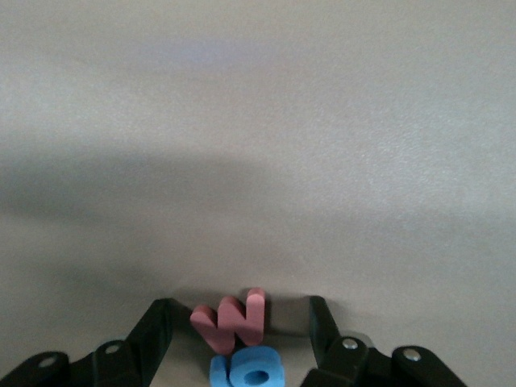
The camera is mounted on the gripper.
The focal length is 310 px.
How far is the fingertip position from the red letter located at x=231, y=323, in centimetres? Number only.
1.9
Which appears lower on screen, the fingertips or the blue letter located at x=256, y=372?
the blue letter located at x=256, y=372
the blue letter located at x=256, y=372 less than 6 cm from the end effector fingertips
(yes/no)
yes
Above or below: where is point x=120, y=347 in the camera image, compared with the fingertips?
below
